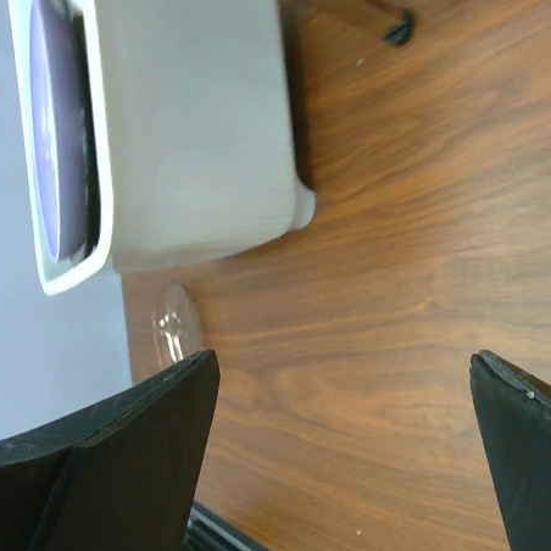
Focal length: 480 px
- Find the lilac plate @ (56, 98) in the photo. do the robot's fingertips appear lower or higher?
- lower
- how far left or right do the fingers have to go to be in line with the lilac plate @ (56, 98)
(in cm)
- 18 cm to the left
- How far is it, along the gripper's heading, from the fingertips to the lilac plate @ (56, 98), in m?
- 0.21 m
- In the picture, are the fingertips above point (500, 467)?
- yes
